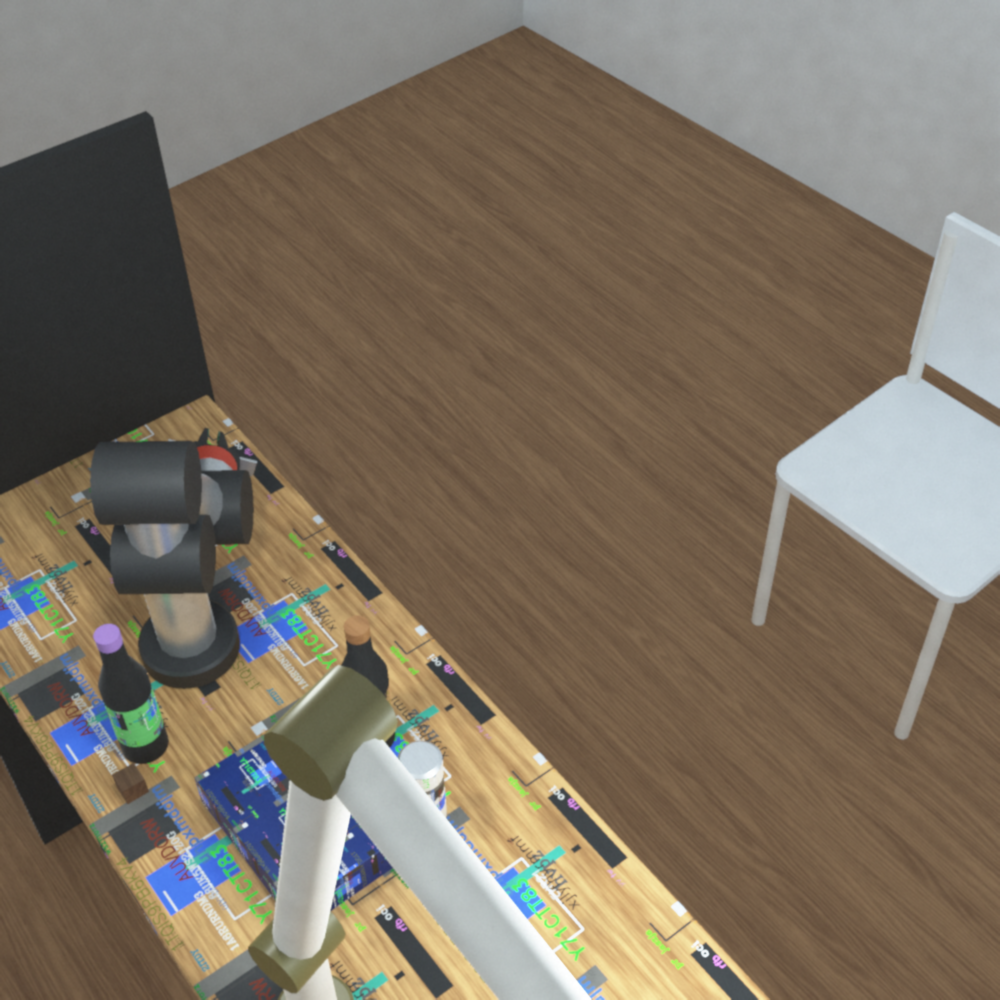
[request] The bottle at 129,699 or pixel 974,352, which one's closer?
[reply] The bottle at 129,699
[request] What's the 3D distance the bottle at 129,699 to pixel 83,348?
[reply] 0.60 meters
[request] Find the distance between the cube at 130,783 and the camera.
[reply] 1.77 meters
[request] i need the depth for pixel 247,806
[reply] 1.71 meters
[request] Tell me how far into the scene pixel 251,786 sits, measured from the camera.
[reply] 1.73 meters
